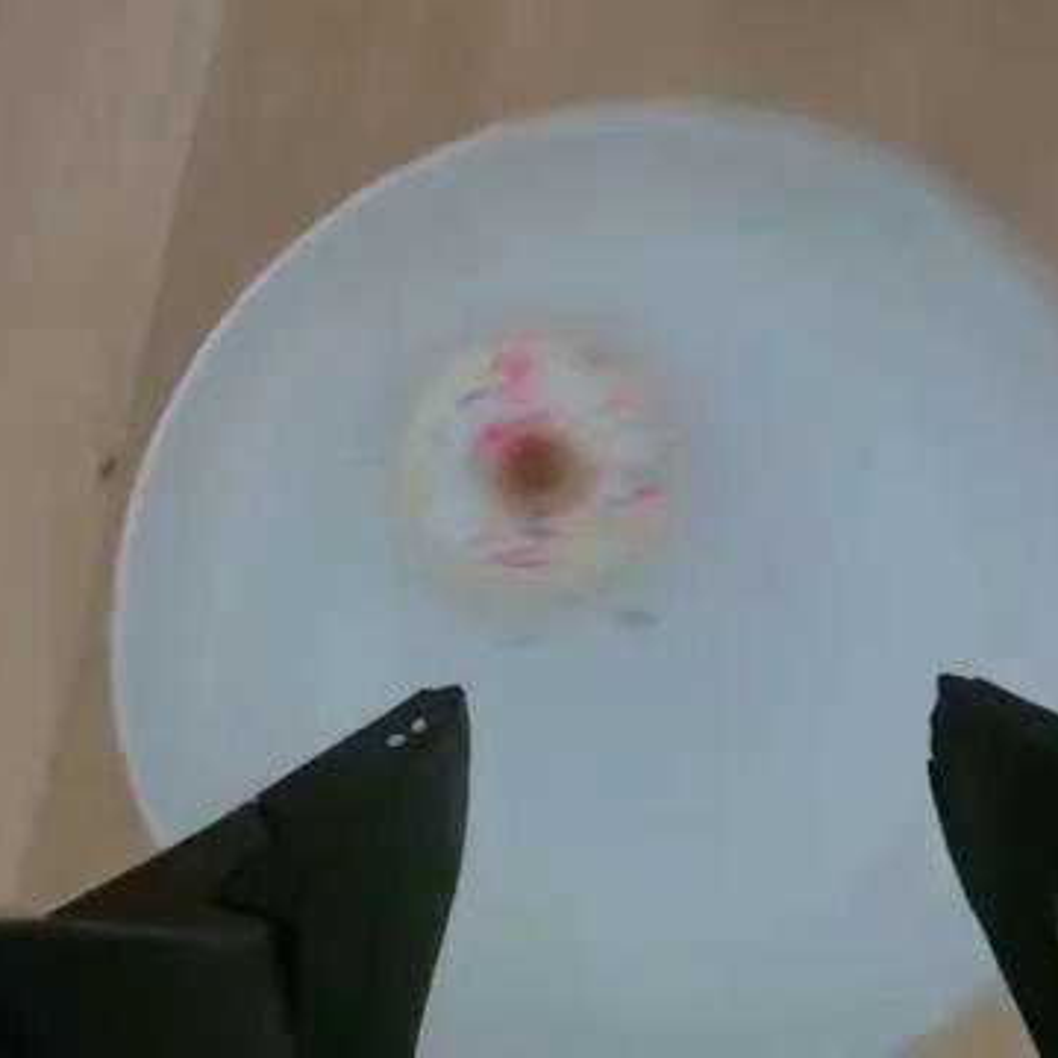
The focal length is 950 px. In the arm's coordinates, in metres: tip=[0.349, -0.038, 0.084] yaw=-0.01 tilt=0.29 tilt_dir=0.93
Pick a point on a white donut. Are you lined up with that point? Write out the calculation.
White donut: pixel (530, 465)
Spot straight below the gripper: (584, 586)
Error right in the picture ~ -0.011 m
Error up in the picture ~ 0.024 m
Picture right, in the arm's axes = (cos(yaw), sin(yaw)) = (cos(-0.01), sin(-0.01)) = (1.000, -0.010)
Picture up, in the arm's axes = (-sin(yaw), cos(yaw)) = (0.010, 1.000)
Move = error right * picture right + error up * picture up = -0.011 * (1.000, -0.010) + 0.024 * (0.010, 1.000) = (-0.011, 0.024) m
New position = tip + move = (0.349, -0.038) + (-0.011, 0.024) = (0.338, -0.014) m
Length of the move = sqrt((-0.011)**2 + 0.024**2) = 0.026 m
Lined up (within 0.02 m)? 0.026 >= 0.02, so no
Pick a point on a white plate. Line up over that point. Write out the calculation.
White plate: pixel (891, 442)
Spot straight below the gripper: (584, 586)
Error right in the picture ~ 0.063 m
Error up in the picture ~ 0.029 m
Picture right, in the arm's axes = (cos(yaw), sin(yaw)) = (cos(-0.01), sin(-0.01)) = (1.000, -0.010)
Picture up, in the arm's axes = (-sin(yaw), cos(yaw)) = (0.010, 1.000)
Move = error right * picture right + error up * picture up = 0.063 * (1.000, -0.010) + 0.029 * (0.010, 1.000) = (0.063, 0.028) m
New position = tip + move = (0.349, -0.038) + (0.063, 0.028) = (0.412, -0.010) m
Length of the move = sqrt(0.063**2 + 0.028**2) = 0.069 m
Lined up before moving (within 0.02 m)? 0.069 >= 0.02, so no
